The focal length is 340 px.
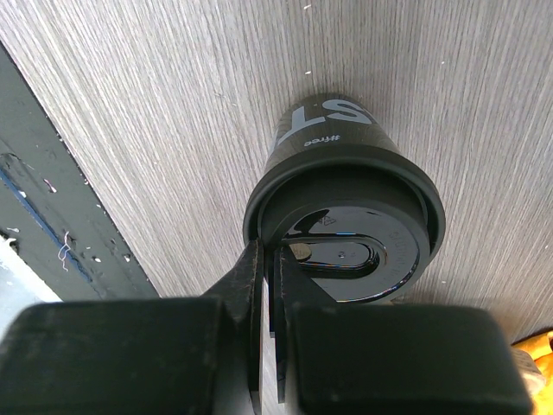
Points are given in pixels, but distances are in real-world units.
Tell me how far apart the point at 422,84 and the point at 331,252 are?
128mm

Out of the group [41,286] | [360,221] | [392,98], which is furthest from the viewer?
[41,286]

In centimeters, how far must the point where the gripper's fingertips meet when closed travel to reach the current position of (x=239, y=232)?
14.6

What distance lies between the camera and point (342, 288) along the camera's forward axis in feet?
0.521

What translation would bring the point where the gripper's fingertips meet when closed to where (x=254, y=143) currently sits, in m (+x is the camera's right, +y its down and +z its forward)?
(-0.013, -0.062, 0.085)

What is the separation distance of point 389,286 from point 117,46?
19.7 cm

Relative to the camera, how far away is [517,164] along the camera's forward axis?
0.794 ft

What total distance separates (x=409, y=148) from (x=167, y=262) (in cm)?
23.4

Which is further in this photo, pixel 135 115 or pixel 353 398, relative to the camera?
pixel 135 115

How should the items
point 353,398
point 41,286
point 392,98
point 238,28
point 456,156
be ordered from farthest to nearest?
point 41,286 > point 456,156 > point 392,98 > point 238,28 > point 353,398

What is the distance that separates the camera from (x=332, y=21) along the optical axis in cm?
18.3

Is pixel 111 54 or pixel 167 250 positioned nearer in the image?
pixel 111 54

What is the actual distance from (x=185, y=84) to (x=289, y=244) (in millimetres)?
128

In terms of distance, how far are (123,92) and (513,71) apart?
9.35 inches

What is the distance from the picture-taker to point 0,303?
366 mm

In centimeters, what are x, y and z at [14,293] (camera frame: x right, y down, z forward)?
(-27.9, 9.1, 35.4)

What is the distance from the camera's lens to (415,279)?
150 mm

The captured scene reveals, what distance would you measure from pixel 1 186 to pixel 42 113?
0.273ft

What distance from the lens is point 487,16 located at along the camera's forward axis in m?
0.180

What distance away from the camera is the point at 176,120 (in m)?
0.223

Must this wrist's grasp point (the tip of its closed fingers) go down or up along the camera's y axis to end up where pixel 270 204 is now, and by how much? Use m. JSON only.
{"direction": "up", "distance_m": 0.019}

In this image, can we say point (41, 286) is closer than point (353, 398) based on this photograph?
No

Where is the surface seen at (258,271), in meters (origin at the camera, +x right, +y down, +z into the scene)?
(-0.006, 0.020, 0.104)

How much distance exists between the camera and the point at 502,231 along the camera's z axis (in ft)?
0.940

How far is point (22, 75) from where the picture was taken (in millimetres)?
205

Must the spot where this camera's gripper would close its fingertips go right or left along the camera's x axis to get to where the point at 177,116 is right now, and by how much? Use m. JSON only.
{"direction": "left", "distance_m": 0.063}

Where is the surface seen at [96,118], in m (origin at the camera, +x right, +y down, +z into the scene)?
(-0.121, -0.059, 0.223)
